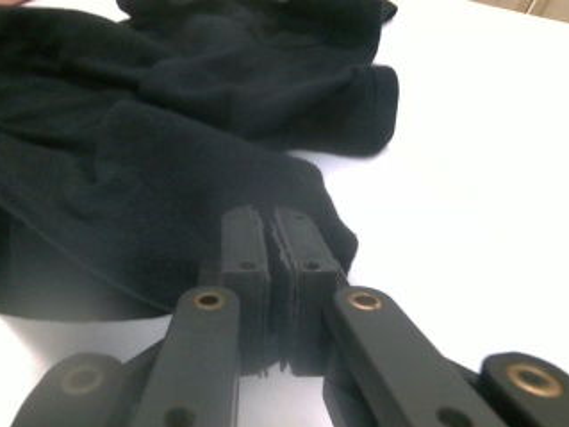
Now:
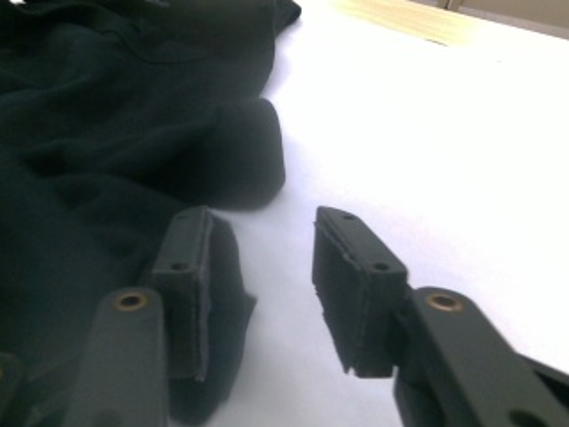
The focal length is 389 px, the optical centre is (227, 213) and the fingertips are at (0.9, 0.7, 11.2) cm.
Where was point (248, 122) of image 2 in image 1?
[377, 80]
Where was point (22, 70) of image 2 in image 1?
[168, 45]
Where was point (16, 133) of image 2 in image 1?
[188, 82]
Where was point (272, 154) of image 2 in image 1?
[389, 108]
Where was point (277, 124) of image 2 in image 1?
[396, 85]
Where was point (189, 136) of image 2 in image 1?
[325, 90]
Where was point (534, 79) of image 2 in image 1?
out of view
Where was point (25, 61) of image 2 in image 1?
[166, 40]
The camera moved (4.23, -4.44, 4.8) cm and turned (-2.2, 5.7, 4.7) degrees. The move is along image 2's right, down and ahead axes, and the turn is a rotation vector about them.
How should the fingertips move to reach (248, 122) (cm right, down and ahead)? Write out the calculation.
Match in image 1: (377, 80)
Lens distortion: small
With the camera's turn undone = (377, 80) rotated by (2.2, -5.7, -4.7) degrees = (324, 57)
Parallax in x = 324 − 248 = 76 px
Pixels from centre = 324 − 227 = 97 px
Depth = (focal length × move right − pixels from centre × move ahead) / parallax = (389 × 4.23 − 97 × 4.8) / 76 = (1645.47 − 465.6) / 76 = 1179.87 / 76 = 15.5 cm
Right of the camera = (x − centre x) × depth / focal length = (248 − 227) × 15.5 / 389 = 0.8 cm
Down from the camera = (y − centre y) × depth / focal length = (122 − 213) × 15.5 / 389 = -3.6 cm
From the fingertips = (right, down, depth) − fingertips = (0.8, -3.6, 15.5) − (0.9, 0.7, 11.2) = (-0.1, -4.3, 4.3) cm
Between the fingers? no
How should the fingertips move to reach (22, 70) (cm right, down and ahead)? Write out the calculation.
Match in image 1: (168, 45)
Lens distortion: small
With the camera's turn undone = (168, 45) rotated by (2.2, -5.7, -4.7) degrees = (111, 30)
Parallax in x = 111 − 22 = 89 px
Pixels from centre = 111 − 227 = -116 px
Depth = (focal length × move right − pixels from centre × move ahead) / parallax = (389 × 4.23 − (-116) × 4.8) / 89 = (1645.47 − (-556.8)) / 89 = 2202.27 / 89 = 24.7 cm
Right of the camera ≈ -13.1 cm
Down from the camera ≈ -9.2 cm
From the fingertips = (right, down, depth) − fingertips = (-13.1, -9.2, 24.7) − (0.9, 0.7, 11.2) = (-14.0, -9.9, 13.5) cm
Between the fingers? no
